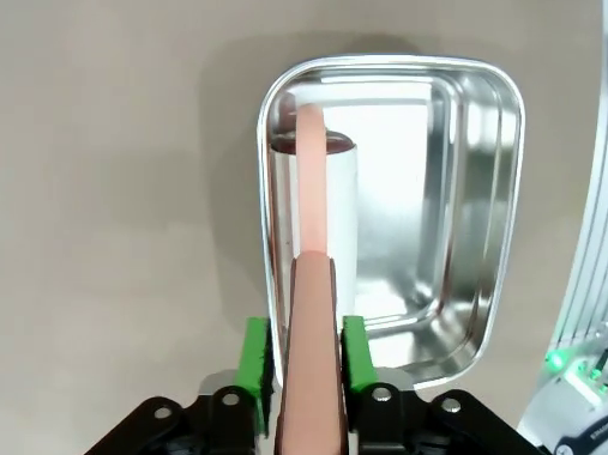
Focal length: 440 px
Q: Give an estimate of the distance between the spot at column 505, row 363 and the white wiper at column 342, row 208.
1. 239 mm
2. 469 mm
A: 1. 239 mm
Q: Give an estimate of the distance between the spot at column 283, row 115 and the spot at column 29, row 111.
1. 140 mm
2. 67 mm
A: 1. 140 mm
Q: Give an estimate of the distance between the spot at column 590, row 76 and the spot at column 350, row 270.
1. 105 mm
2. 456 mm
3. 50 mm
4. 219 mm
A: 4. 219 mm
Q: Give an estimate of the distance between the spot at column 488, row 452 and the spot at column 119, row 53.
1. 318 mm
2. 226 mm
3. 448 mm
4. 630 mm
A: 2. 226 mm
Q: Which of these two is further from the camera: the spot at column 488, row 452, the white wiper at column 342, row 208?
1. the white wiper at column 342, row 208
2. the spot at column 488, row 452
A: 1. the white wiper at column 342, row 208
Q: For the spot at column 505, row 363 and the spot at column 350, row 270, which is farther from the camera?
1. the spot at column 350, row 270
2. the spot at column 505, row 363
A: 2. the spot at column 505, row 363
